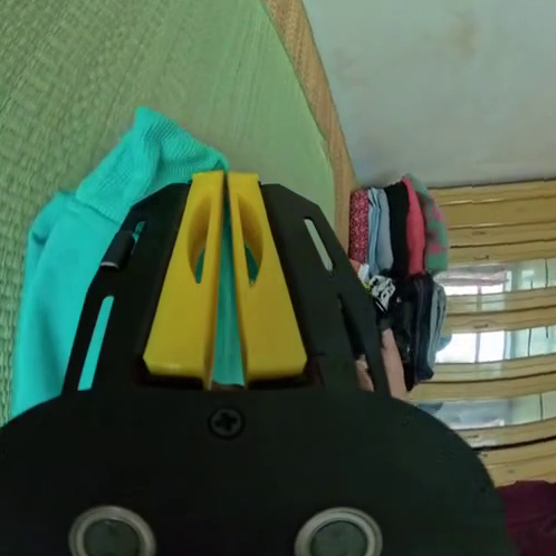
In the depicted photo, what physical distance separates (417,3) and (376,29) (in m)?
0.210

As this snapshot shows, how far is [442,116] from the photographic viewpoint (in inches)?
60.92

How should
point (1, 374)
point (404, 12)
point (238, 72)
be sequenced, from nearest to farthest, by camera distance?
point (1, 374) → point (238, 72) → point (404, 12)

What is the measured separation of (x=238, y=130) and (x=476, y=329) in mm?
2472

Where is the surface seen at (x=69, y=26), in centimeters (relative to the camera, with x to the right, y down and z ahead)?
(-19.3, -22.5, 18.2)

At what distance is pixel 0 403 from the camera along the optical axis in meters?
0.183

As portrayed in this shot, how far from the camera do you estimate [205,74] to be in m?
0.395

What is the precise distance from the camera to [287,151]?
0.771m

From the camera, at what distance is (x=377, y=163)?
2158 millimetres

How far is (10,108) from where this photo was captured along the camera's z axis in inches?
6.25

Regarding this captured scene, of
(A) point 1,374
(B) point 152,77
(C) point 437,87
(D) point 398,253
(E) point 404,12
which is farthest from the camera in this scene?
(D) point 398,253

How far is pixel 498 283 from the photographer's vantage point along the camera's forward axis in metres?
2.225

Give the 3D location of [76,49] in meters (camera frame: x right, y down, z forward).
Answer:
(-0.189, -0.206, 0.198)

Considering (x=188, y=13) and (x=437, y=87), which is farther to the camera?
(x=437, y=87)

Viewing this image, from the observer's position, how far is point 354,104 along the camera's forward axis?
1509 mm

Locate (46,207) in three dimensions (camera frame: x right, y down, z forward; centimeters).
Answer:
(-18.0, -4.5, 19.7)

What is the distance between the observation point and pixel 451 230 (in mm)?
2358

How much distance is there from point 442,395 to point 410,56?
90.47 inches

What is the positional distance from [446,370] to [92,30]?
2.744 m

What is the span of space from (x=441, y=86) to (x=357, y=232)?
0.954 meters

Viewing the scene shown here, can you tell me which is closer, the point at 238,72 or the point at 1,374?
the point at 1,374

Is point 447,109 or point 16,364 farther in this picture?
point 447,109

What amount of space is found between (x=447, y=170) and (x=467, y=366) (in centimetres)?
150.2
